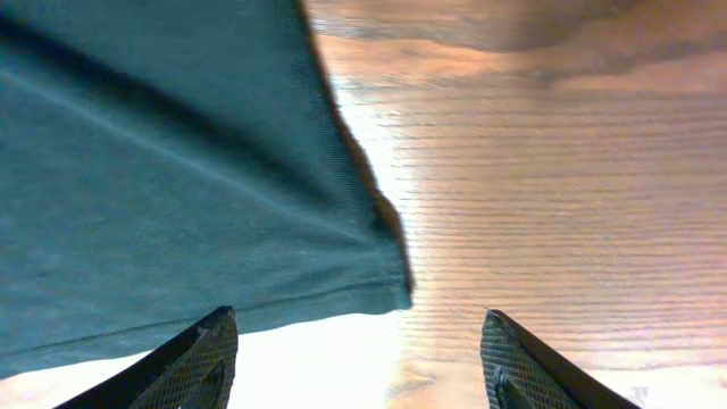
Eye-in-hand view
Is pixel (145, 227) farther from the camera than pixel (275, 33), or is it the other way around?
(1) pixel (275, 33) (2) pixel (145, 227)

(2)

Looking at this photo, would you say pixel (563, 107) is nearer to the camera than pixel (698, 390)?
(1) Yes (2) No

(1)

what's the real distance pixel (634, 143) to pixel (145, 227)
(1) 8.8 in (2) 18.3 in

(1)

